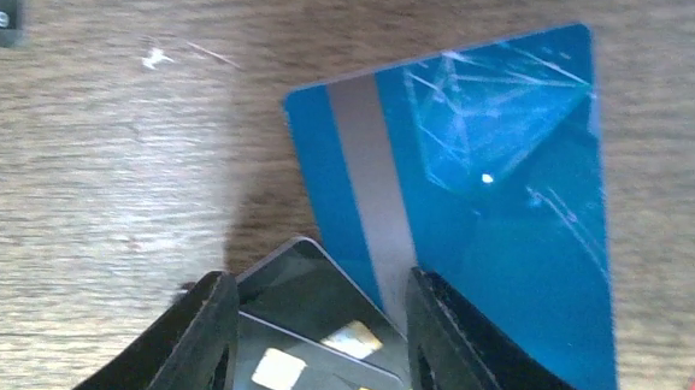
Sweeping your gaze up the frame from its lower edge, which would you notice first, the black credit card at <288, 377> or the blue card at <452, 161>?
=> The black credit card.
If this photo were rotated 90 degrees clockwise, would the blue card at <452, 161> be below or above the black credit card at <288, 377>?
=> Below.
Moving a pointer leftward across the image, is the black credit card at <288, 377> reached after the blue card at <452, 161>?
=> Yes.
